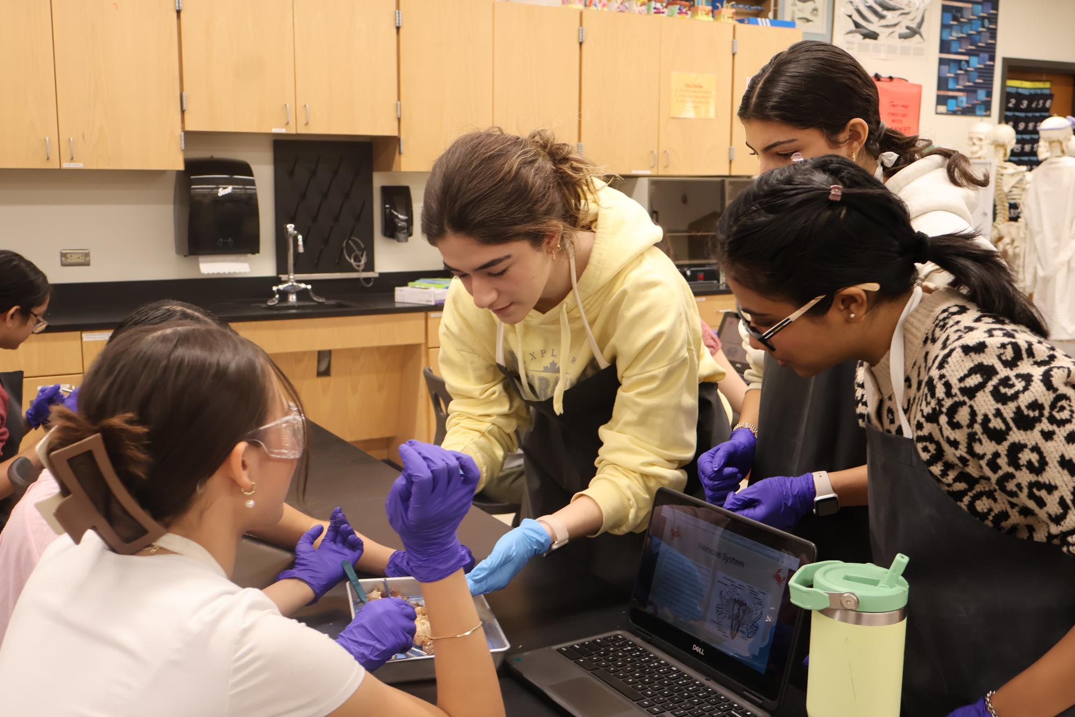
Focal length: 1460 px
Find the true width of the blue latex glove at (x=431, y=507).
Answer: 0.10 meters
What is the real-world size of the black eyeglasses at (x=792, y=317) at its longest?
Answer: 0.16 meters
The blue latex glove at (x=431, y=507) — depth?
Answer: 1.65 meters
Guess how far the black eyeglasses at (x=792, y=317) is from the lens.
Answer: 1.69 meters
